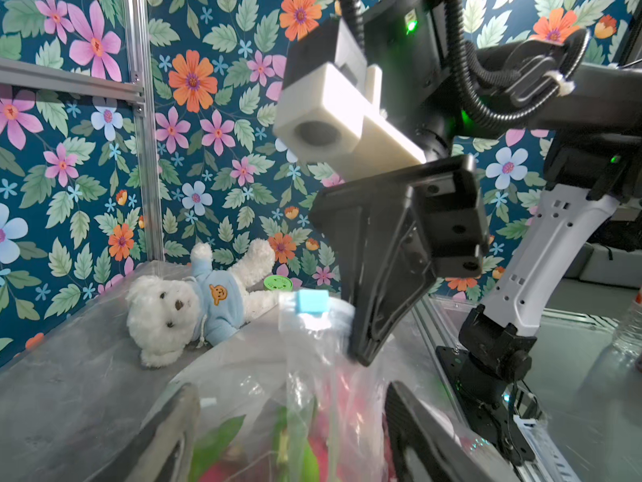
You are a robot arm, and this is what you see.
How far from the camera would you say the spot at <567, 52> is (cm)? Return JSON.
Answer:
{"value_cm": 21.3}
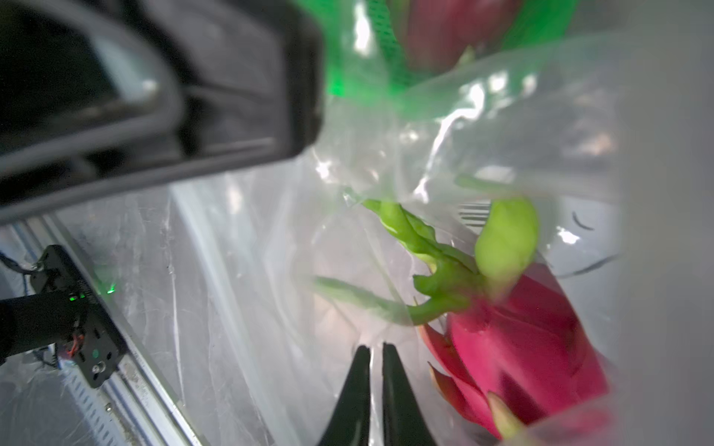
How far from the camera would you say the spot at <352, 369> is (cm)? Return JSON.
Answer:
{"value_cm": 8.1}
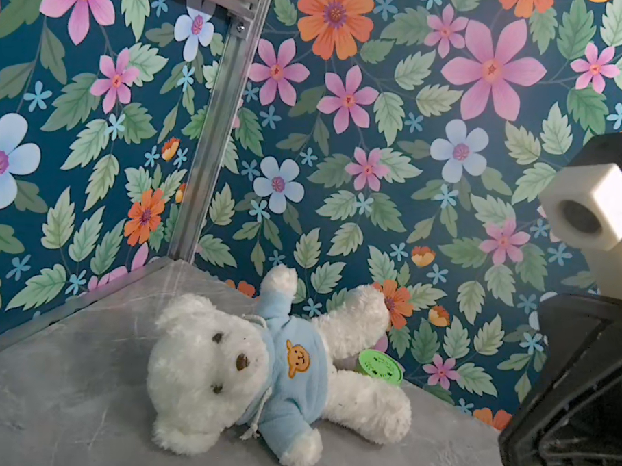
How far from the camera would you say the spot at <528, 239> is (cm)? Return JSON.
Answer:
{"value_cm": 67.9}
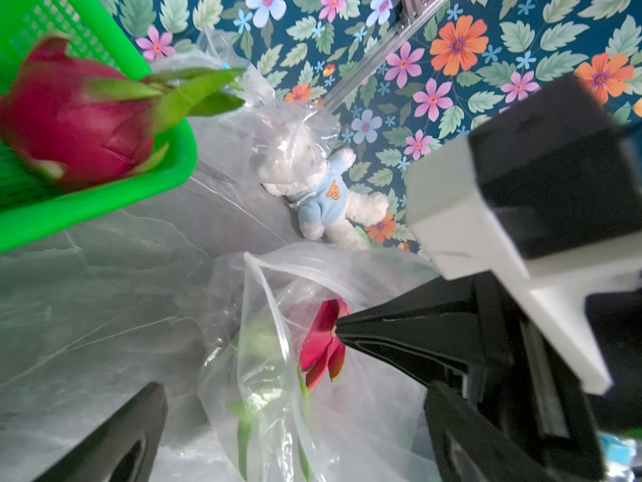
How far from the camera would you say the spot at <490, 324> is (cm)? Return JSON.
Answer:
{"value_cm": 11.1}
